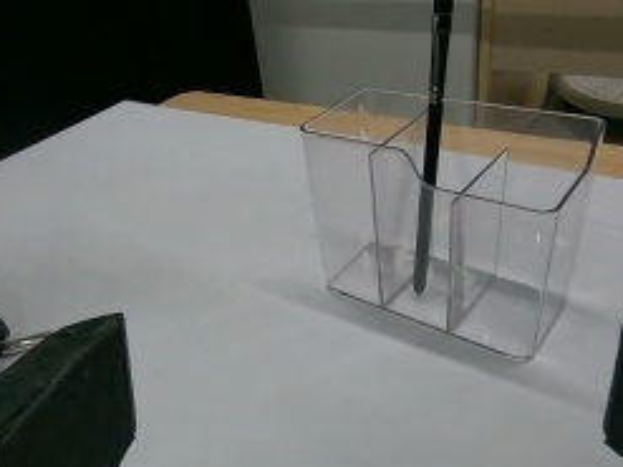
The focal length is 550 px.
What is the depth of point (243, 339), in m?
0.306
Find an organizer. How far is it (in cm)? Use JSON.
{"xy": [510, 188], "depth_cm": 27.5}
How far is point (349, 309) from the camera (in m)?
0.315
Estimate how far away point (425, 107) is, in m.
0.283
